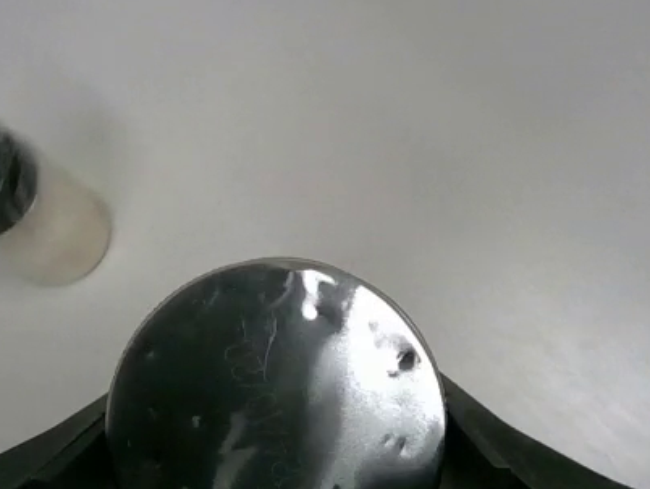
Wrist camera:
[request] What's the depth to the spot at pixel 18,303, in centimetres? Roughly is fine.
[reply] roughly 36 cm
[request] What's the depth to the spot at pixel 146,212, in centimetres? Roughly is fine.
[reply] roughly 37 cm
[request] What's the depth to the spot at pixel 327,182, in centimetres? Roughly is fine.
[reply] roughly 36 cm
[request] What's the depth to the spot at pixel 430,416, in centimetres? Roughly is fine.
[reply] roughly 10 cm
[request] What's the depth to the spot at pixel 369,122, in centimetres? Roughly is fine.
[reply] roughly 37 cm
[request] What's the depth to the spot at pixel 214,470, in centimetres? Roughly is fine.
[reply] roughly 10 cm
